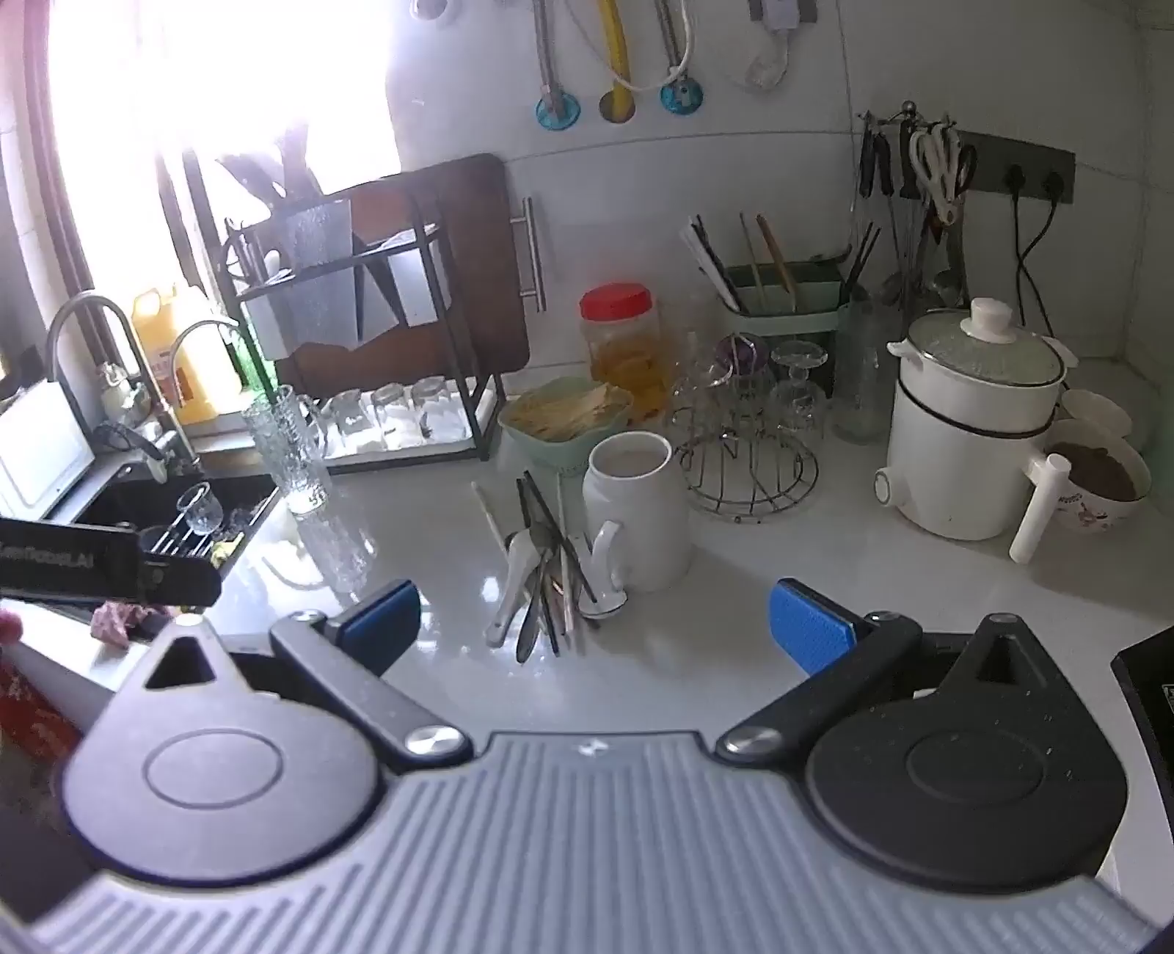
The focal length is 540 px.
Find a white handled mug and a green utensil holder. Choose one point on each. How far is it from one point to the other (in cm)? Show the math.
White handled mug: at (637, 511), depth ~ 42.6 cm
Green utensil holder: at (789, 301), depth ~ 63.7 cm
Gap across the image ~ 31.7 cm
Depth gap = 63.7 - 42.6 = 21.1 cm
Total distance = sqrt(gap across the image**2 + depth gap**2) = sqrt(31.7**2 + 21.1**2) = 38.1 cm
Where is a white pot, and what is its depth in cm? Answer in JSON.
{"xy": [969, 419], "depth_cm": 38.0}
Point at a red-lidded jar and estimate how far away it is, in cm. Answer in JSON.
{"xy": [621, 346], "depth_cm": 68.2}
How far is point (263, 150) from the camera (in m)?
0.49
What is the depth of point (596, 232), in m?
0.69
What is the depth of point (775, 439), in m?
0.63
